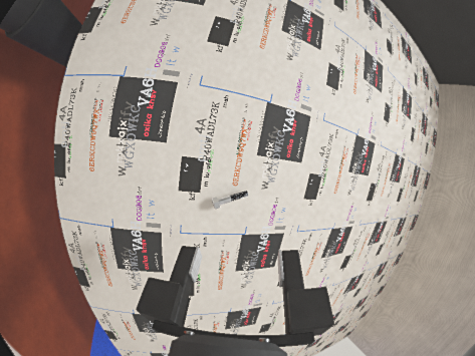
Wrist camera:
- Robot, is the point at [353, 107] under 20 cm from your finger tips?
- no
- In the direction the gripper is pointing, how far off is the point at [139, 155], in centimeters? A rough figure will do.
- ~8 cm
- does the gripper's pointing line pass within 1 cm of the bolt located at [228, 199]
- no
